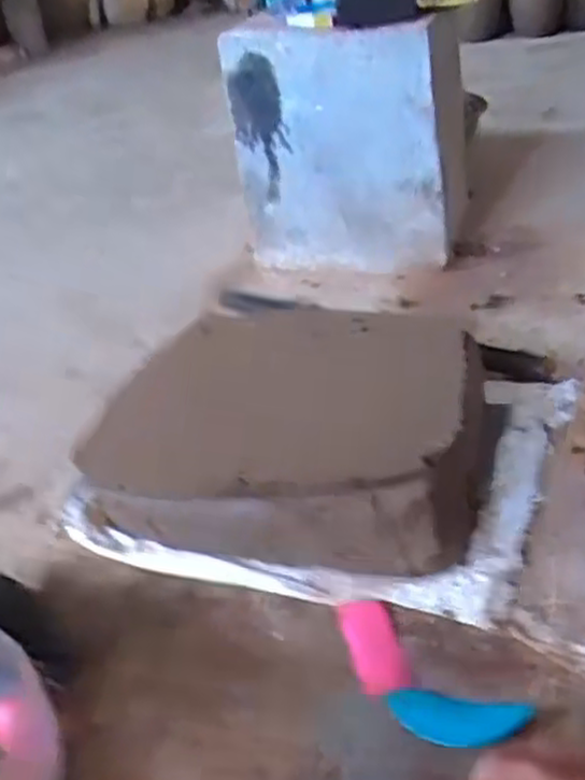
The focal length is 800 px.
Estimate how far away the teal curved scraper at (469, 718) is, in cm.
68.0
